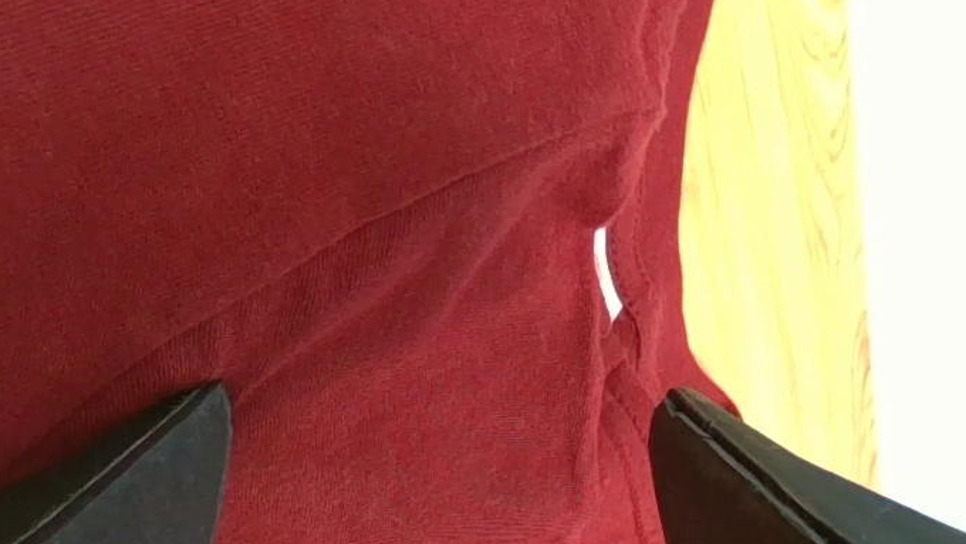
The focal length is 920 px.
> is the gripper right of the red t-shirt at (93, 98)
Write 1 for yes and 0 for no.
1
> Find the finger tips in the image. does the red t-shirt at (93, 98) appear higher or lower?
higher
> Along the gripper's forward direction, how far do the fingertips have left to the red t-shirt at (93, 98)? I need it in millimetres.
14 millimeters
